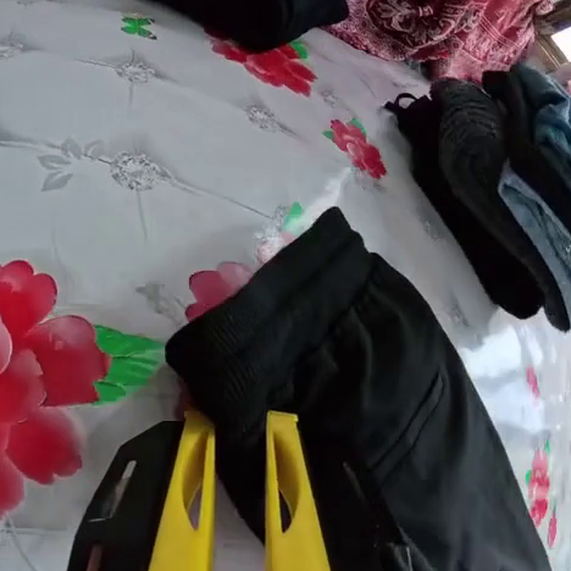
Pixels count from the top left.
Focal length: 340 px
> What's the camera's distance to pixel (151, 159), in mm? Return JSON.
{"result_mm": 258}
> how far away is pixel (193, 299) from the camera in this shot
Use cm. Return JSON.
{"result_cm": 22.9}
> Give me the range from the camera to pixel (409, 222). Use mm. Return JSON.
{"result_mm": 444}
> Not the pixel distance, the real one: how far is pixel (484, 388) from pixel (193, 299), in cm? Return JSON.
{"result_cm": 42.6}
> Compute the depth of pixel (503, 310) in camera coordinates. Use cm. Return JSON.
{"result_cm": 56.8}
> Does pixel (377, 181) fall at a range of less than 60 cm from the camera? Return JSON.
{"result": true}
